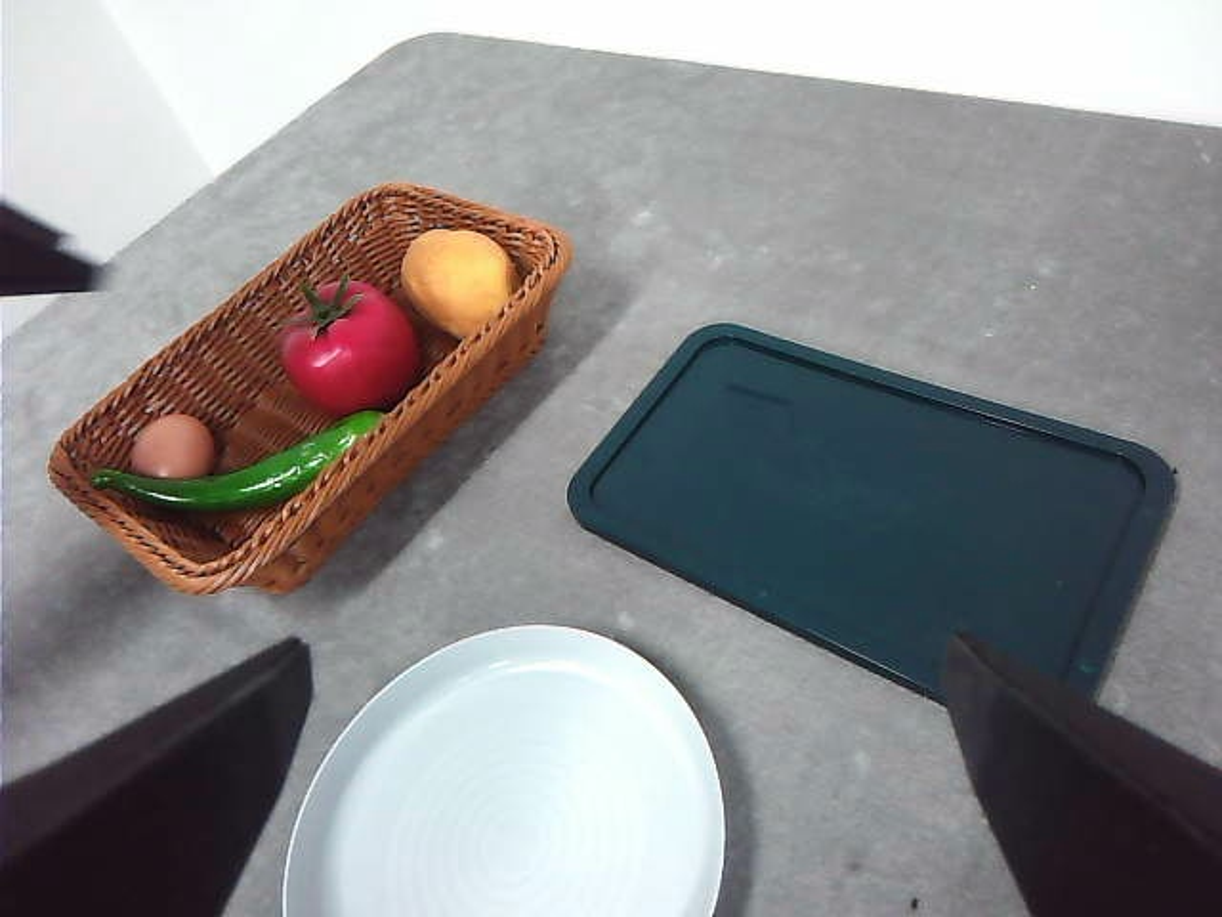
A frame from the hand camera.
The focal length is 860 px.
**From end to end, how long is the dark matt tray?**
10.4 in

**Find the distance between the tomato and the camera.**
19.1 in

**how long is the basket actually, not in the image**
11.3 in

